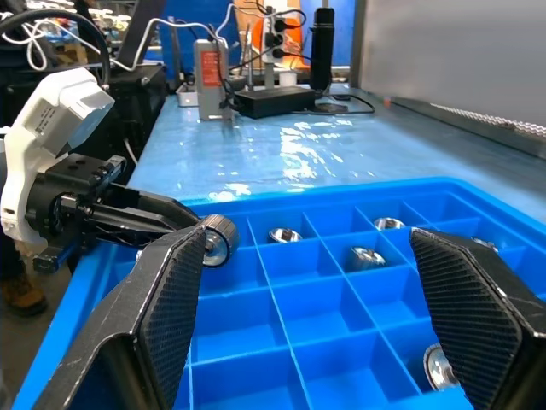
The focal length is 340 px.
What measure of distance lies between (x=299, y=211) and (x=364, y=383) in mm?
152

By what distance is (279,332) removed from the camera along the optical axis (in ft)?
0.695

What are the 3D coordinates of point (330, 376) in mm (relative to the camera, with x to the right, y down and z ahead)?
(39, 102, 198)

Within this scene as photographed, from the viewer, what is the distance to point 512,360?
61 millimetres

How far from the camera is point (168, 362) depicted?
0.069 m

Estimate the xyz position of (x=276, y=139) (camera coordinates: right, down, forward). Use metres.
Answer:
(0.025, -0.134, 0.683)

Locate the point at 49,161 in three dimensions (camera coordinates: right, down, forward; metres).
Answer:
(-0.145, -0.030, 0.225)

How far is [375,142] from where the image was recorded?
0.655 meters

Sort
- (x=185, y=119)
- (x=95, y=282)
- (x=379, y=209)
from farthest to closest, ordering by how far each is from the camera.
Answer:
1. (x=185, y=119)
2. (x=379, y=209)
3. (x=95, y=282)

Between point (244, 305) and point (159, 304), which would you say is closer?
point (159, 304)

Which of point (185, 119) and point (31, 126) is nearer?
point (31, 126)

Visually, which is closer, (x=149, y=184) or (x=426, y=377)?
(x=426, y=377)

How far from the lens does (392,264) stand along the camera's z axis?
25.8 centimetres

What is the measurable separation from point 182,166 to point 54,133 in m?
0.346

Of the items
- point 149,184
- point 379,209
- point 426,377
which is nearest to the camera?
point 426,377

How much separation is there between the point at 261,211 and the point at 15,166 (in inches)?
7.10

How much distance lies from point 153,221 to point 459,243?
0.637 feet

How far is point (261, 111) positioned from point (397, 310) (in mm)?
675

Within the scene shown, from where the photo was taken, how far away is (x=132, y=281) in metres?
0.069

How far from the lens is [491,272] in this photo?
0.235 ft

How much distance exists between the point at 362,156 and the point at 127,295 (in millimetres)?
561

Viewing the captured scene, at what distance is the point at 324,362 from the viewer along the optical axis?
0.192 metres

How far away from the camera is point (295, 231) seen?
298mm
